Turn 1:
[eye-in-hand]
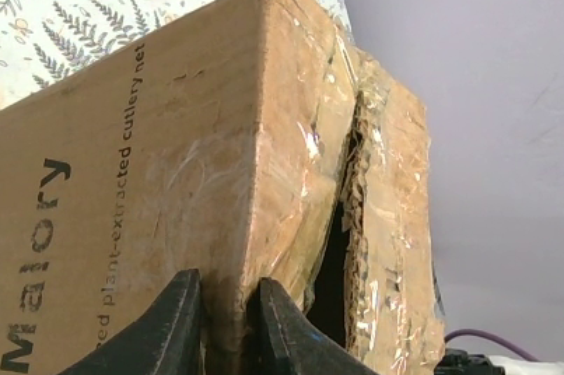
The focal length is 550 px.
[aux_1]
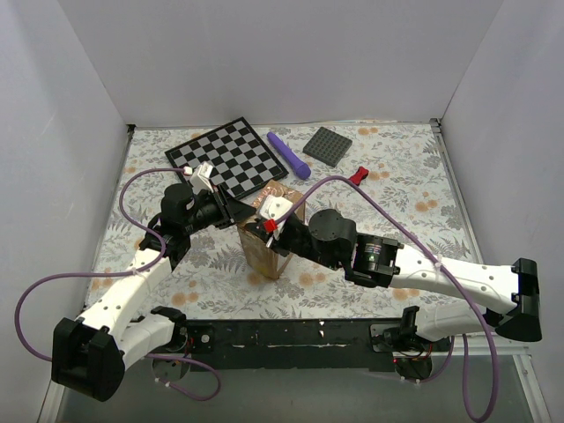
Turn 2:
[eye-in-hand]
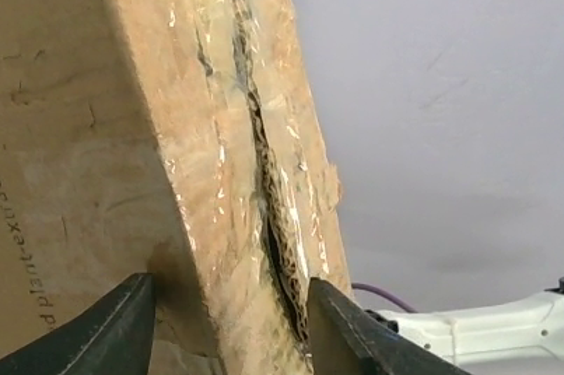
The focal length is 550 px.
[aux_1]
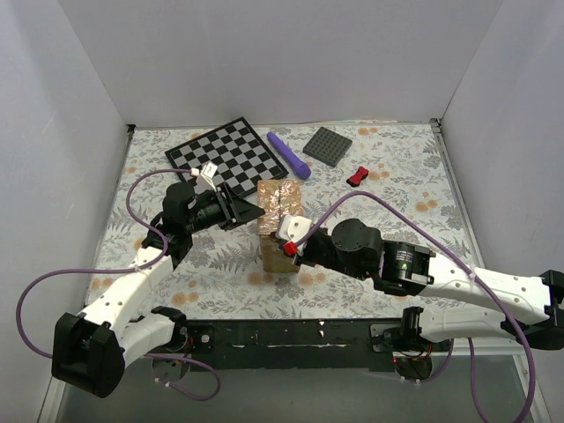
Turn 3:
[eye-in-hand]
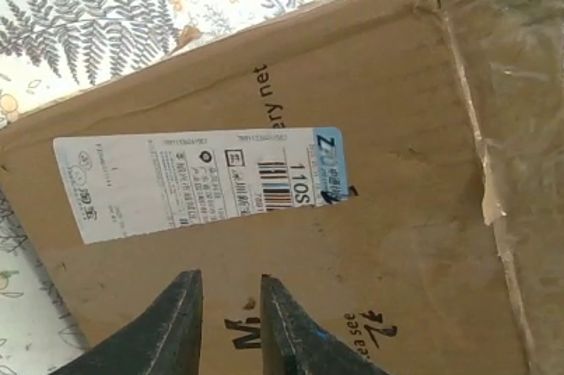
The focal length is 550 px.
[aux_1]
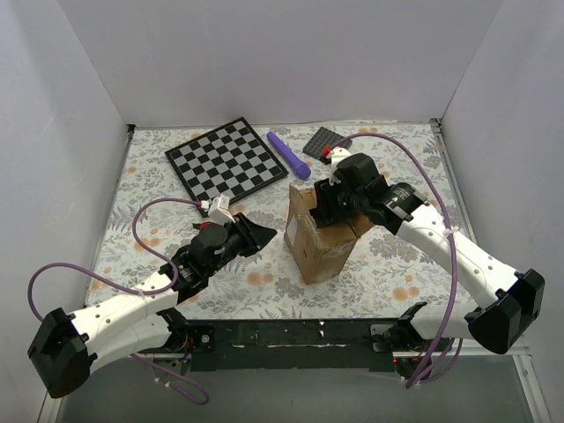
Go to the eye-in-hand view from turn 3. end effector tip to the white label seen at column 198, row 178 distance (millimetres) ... 78
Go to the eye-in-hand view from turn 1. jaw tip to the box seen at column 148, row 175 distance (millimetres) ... 46
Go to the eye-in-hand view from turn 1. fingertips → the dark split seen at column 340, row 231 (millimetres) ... 54
